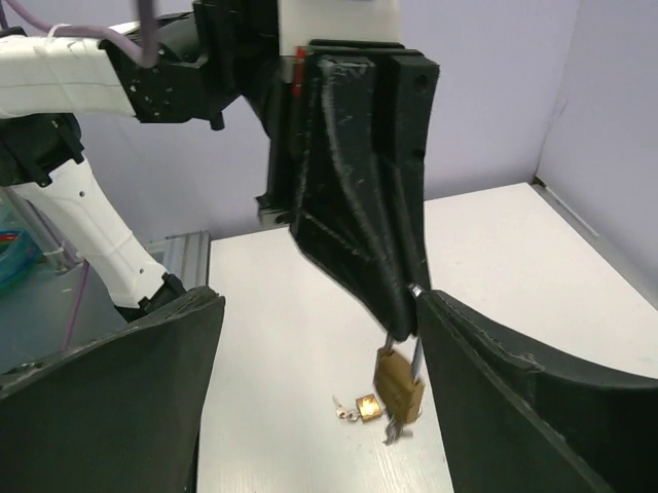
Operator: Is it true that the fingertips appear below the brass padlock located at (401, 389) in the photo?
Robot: No.
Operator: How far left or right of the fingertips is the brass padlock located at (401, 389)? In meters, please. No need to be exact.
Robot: 0.04m right.
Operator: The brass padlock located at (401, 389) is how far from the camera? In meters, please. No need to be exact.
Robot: Approximately 0.19m.
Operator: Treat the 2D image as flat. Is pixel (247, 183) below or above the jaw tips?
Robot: Above.
